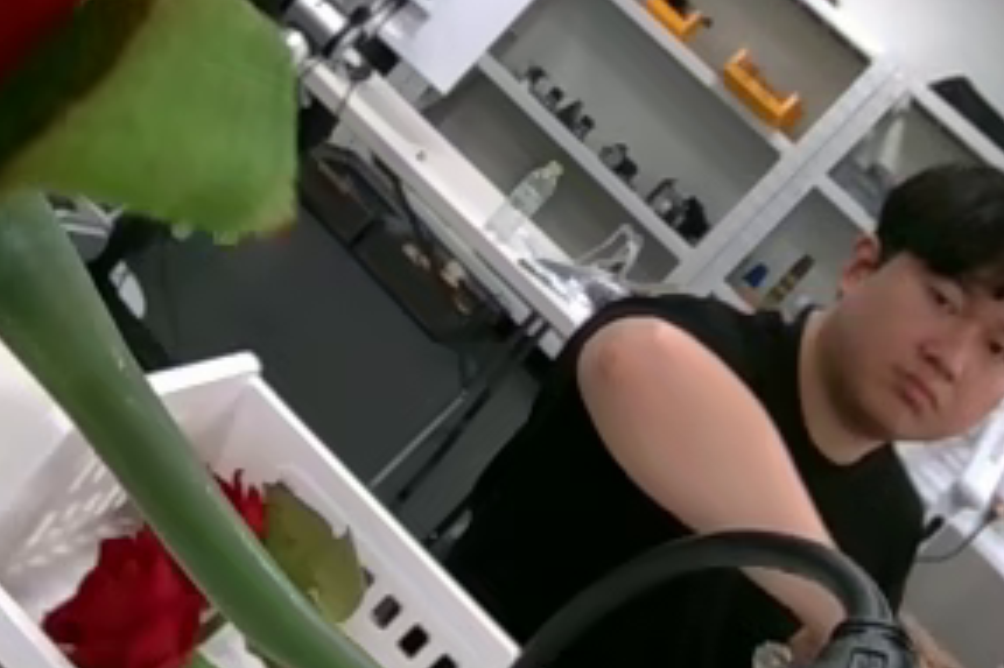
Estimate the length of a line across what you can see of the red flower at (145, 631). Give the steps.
Real size ~ 6.7 cm
Edge pixels: (87, 573), (181, 667)
Size in pixels = sqrt((181 - 87)**2 + (667 - 573)**2) = 133 px
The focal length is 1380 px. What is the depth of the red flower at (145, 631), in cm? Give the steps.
Depth = focal length * real size / size in pixels = 1380 * 6.7 / 133 = 69.5 cm
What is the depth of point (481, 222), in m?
2.946
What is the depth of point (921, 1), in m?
5.827
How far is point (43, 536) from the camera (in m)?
0.739
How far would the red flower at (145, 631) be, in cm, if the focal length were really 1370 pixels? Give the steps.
Depth = focal length * real size / size in pixels = 1370 * 6.7 / 133 = 69.0 cm
